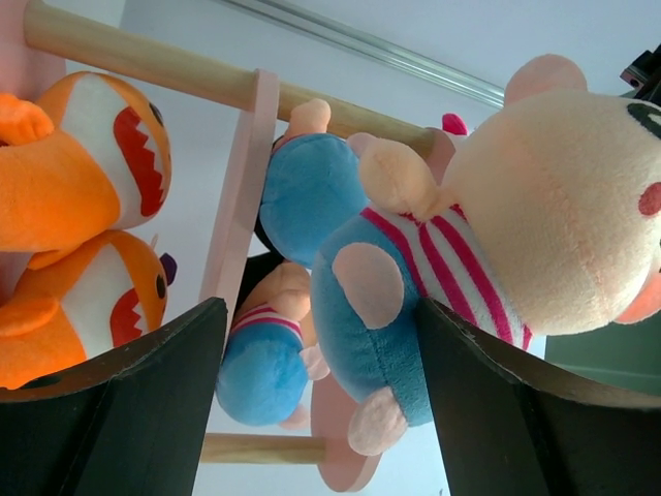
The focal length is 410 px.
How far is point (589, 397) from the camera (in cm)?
6.4
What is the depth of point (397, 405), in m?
0.14
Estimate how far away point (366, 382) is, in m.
0.15
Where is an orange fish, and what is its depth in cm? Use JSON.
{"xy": [86, 169], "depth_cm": 25.7}
